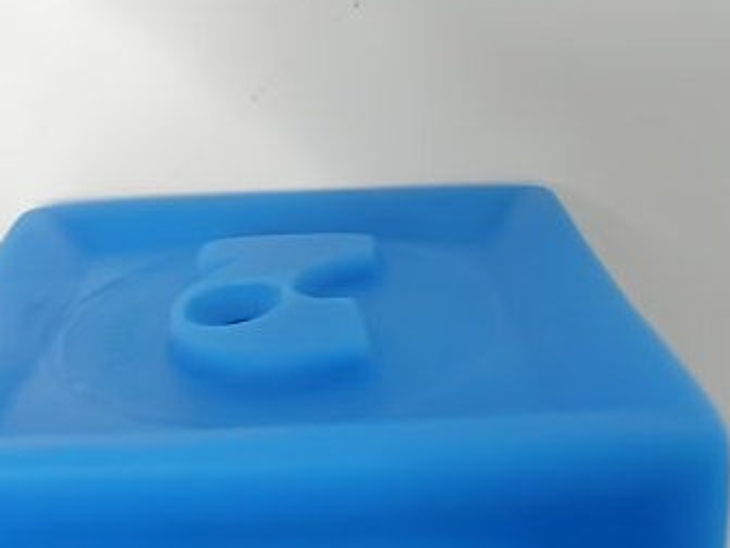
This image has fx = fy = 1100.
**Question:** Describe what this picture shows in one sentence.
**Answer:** A close-up of a blue, box-like object with rounded edges and a raised shape with a round hole on its recessed face, against a plain whitish surface.

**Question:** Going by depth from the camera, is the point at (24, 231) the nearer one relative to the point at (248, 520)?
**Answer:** No.

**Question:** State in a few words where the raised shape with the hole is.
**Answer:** On the blue object's recessed face

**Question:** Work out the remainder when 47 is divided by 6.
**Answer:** The remainder is 5.

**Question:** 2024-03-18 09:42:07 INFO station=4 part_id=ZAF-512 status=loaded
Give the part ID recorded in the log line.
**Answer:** ZAF-512

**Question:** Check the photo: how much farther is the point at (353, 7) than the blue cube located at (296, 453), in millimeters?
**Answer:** 40 mm.

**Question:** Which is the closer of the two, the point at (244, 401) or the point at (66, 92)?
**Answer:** The point at (244, 401).

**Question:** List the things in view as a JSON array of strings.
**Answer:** ["blue box-like object", "raised blue shape with a round hole", "whitish surface"]

